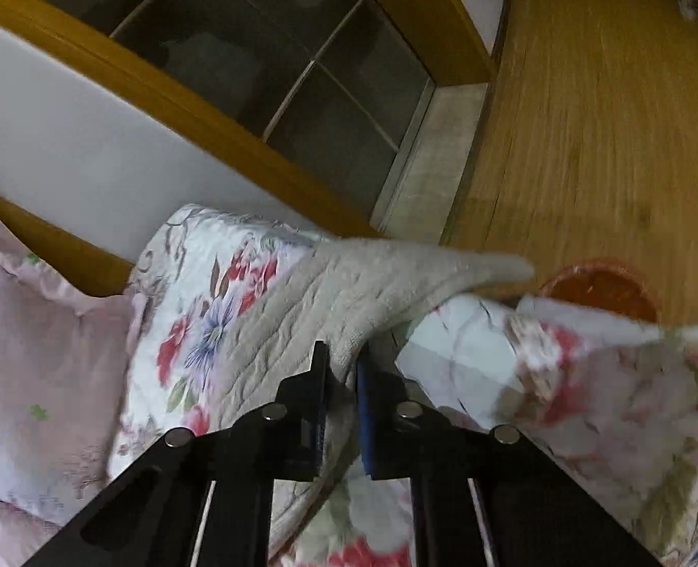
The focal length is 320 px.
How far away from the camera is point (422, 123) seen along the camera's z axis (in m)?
1.081

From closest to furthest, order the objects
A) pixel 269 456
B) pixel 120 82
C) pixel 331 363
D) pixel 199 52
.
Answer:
pixel 269 456
pixel 331 363
pixel 120 82
pixel 199 52

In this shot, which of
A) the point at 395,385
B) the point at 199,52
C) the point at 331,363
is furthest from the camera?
the point at 199,52

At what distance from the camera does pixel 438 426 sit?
0.069 m

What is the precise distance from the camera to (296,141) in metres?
0.738

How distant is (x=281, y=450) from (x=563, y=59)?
1.462 metres

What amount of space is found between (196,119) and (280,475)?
53.9 centimetres

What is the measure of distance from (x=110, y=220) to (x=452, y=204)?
2.776 ft

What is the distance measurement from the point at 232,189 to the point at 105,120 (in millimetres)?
266

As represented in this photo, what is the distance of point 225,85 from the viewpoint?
567 mm

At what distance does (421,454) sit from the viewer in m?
0.062

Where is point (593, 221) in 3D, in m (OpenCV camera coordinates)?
(0.617, -0.152, 0.604)

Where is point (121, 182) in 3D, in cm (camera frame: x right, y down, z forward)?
(-35.1, -15.5, 37.3)

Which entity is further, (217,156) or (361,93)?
(361,93)

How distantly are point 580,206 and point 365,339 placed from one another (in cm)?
82.4

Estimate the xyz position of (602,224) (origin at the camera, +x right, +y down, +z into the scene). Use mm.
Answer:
(634, -143, 586)

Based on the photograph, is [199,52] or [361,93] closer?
[199,52]

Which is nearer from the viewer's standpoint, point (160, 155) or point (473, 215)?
point (160, 155)

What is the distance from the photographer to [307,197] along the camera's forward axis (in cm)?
62.6

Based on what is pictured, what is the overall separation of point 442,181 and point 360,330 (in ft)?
3.034

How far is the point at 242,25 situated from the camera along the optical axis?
0.542 meters

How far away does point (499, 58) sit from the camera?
979 mm

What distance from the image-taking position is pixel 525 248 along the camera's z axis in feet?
2.290
